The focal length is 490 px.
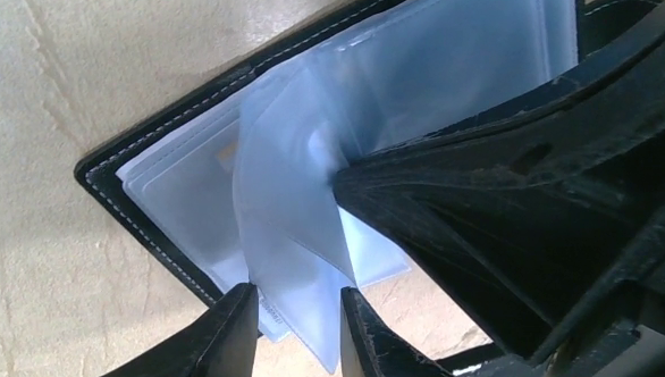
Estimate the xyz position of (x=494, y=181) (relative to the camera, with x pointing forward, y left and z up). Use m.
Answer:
(0.105, -0.035, 0.001)

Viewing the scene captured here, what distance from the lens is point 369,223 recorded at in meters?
0.159

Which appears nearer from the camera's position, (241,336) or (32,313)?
(241,336)

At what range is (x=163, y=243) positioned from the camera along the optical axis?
0.523 feet

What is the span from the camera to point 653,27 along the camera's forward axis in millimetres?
96

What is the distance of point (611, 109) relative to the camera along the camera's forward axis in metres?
0.083

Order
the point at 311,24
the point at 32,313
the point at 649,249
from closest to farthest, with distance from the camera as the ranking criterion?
the point at 649,249 → the point at 311,24 → the point at 32,313

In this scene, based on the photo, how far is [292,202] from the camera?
156mm

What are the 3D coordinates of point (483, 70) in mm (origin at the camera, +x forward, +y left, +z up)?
(150, -46, 35)

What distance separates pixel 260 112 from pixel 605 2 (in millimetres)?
119

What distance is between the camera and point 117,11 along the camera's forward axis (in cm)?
11.9

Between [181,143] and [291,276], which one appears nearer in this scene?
[181,143]

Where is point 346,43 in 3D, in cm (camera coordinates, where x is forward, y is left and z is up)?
(13.7, -0.4, 4.0)

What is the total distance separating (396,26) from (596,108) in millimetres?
64

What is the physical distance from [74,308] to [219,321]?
9.0 centimetres

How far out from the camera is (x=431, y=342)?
25.8 centimetres

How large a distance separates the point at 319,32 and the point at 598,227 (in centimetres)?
8.6

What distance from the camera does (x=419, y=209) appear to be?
0.139 metres

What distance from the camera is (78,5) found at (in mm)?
116

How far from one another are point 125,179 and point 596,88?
12.3cm

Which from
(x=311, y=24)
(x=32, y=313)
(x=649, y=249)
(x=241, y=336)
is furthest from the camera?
(x=32, y=313)

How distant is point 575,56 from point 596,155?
0.287 feet

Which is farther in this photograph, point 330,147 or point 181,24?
point 330,147
